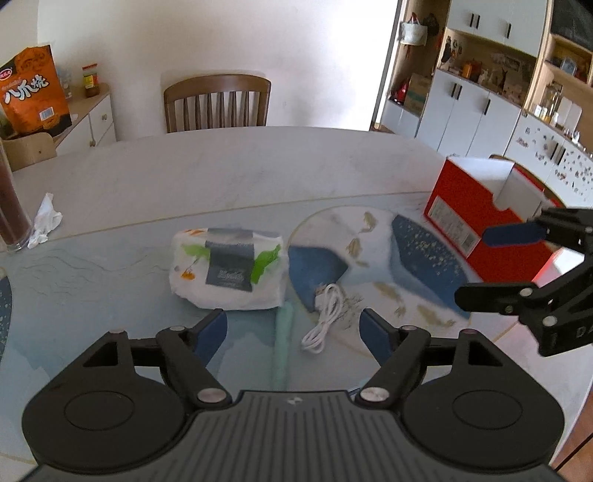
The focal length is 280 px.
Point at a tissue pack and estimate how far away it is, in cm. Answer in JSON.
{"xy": [221, 268], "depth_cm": 25.6}
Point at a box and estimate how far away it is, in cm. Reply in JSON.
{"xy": [418, 87], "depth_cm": 228.7}
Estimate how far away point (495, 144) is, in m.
1.653
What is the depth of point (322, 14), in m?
0.900
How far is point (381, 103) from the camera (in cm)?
285.6
